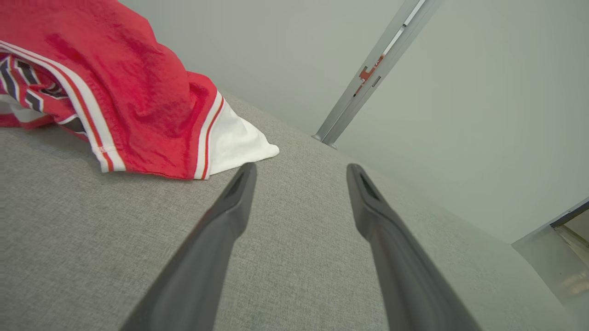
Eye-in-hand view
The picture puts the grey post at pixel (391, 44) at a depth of 605 millimetres.
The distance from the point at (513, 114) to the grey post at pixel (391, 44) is 442 millimetres.
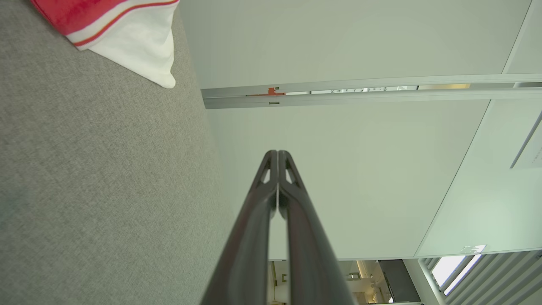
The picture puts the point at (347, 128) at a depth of 733 millimetres.
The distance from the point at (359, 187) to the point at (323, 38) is 601 millimetres.
